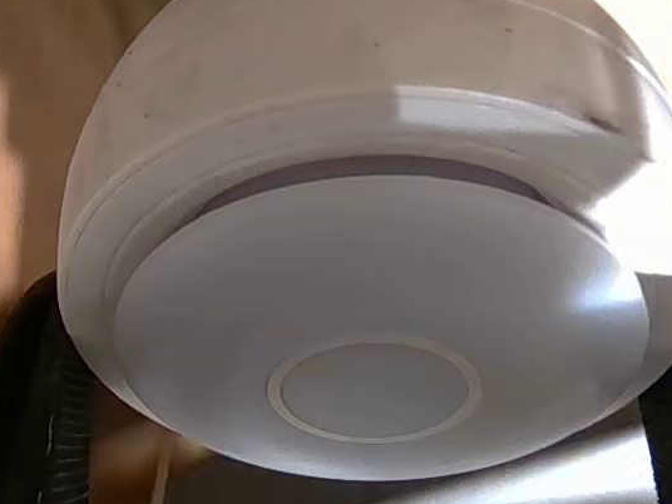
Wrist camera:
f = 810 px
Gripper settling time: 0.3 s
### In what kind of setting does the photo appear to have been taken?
Apparently indoors, in bright light

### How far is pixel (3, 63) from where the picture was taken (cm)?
26.1

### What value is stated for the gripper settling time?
The stated gripper settling time is 0.3 s.

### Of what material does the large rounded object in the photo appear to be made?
Smooth, hard plastic

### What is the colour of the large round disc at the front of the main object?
The disc is white, appearing slightly grey in the shade.

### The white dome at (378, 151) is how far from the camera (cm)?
7.5

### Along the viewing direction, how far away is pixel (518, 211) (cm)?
7.7

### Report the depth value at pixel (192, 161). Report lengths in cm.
7.7

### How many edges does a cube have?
Twelve edges

